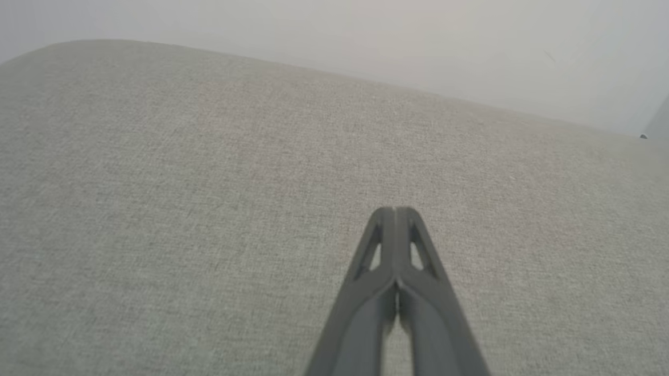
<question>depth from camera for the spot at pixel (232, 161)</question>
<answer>27.2 centimeters.</answer>
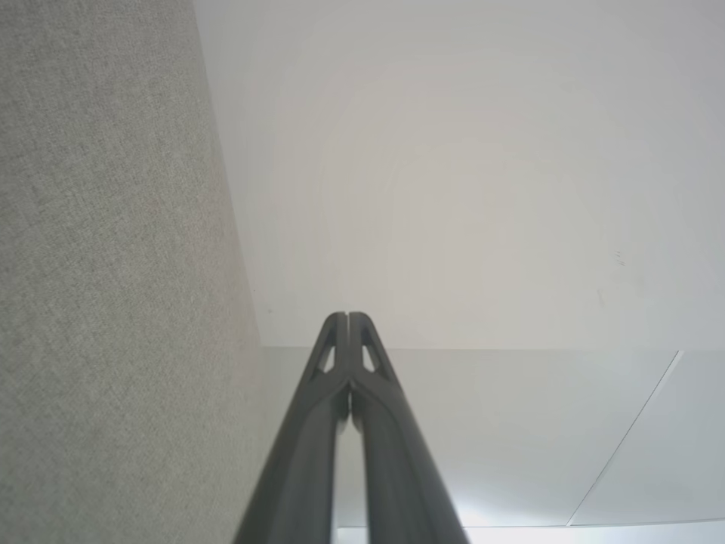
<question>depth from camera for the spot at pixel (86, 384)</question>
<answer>17.0 centimeters.</answer>
